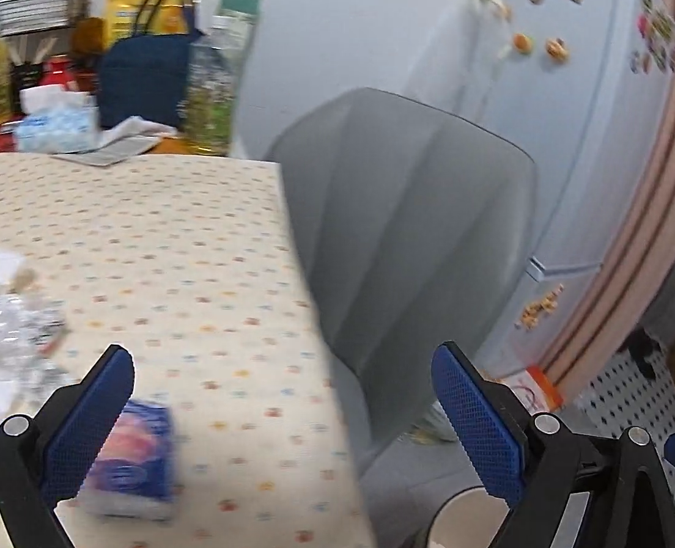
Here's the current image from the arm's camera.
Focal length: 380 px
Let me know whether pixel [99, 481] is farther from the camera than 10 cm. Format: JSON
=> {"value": true}
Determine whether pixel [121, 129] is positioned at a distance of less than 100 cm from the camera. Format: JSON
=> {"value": true}
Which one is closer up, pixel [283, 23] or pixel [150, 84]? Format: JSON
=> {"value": "pixel [150, 84]"}
